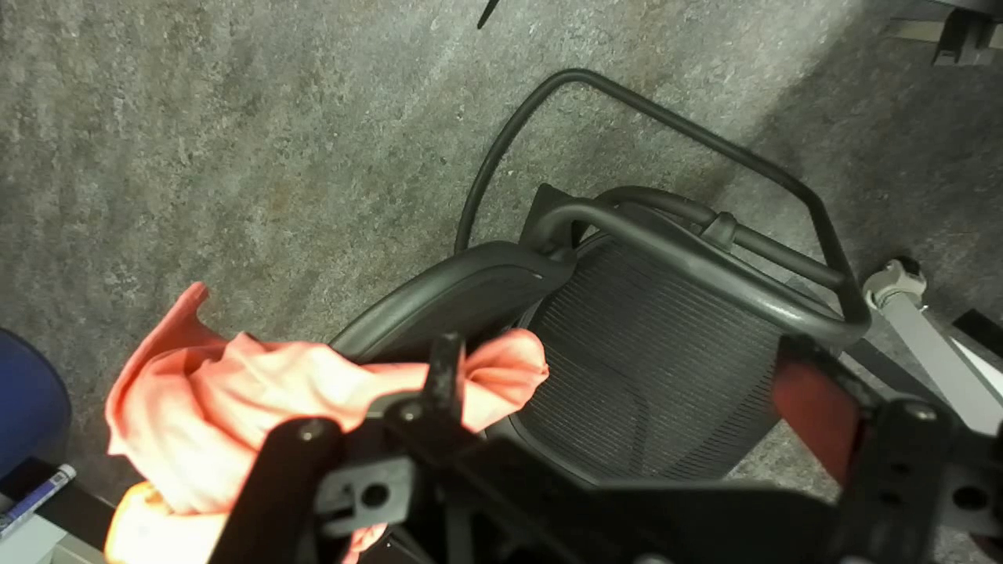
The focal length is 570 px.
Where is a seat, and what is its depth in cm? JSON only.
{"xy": [656, 316], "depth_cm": 87.0}
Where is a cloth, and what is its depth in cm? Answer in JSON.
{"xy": [207, 388], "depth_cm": 36.3}
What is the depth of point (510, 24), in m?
1.141
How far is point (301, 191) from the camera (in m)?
1.401
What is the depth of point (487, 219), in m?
1.322
